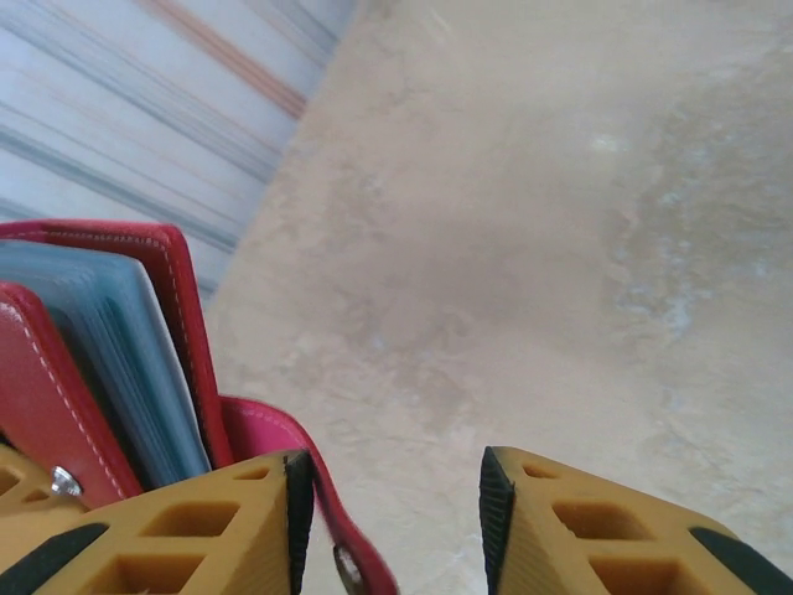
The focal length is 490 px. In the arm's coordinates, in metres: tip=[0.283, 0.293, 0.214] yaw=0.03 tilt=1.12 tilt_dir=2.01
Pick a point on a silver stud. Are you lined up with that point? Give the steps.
Silver stud: at (65, 484)
Going straight down, the gripper lands at: (674, 524)
Error right in the image: about -0.067 m
Error up in the image: about -0.001 m
Image right, in the arm's axes = (cos(yaw), sin(yaw)) = (cos(0.03), sin(0.03)) = (1.000, 0.030)
Image up, in the arm's axes = (-sin(yaw), cos(yaw)) = (-0.030, 1.000)
Move = error right * image right + error up * image up = -0.067 * (1.000, 0.030) + (-0.001) * (-0.030, 1.000) = (-0.067, -0.003) m
Goal = tip + move = (0.283, 0.293) + (-0.067, -0.003) = (0.216, 0.290) m
Length of the move = sqrt((-0.067)^2 + (-0.003)^2) = 0.067 m
Lined up (within 0.02 m)? 0.067 >= 0.02, so no
